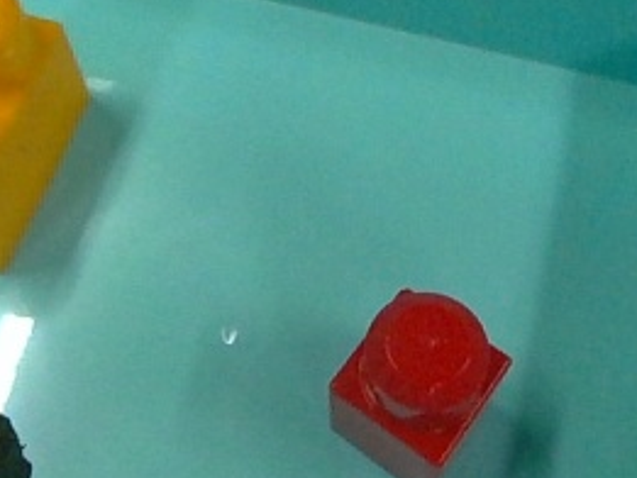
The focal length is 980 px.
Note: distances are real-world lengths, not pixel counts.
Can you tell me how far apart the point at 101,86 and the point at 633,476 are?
0.619ft

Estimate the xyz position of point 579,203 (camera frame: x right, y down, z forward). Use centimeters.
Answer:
(7.5, -1.0, 28.2)

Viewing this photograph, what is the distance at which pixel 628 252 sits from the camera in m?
0.276

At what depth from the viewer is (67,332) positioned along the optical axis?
270mm

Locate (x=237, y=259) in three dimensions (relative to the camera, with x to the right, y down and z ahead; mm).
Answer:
(-23, 6, 277)

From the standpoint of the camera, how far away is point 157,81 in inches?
11.83

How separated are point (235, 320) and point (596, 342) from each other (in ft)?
0.322

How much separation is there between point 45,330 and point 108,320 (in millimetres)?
17

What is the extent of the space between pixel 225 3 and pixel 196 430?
5.36 inches

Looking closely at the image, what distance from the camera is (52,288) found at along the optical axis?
275mm

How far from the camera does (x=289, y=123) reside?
0.295 meters

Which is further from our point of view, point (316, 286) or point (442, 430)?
point (316, 286)

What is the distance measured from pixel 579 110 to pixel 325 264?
91mm

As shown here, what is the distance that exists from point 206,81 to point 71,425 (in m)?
0.109

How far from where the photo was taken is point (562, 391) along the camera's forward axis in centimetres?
26.0

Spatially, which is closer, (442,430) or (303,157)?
(442,430)

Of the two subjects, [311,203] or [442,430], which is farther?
[311,203]

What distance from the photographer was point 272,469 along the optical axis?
25.3 centimetres

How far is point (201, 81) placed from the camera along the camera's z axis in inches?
11.82

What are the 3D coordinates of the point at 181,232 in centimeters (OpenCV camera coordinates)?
(-3.9, -0.2, 28.1)

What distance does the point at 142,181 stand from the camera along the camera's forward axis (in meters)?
0.288
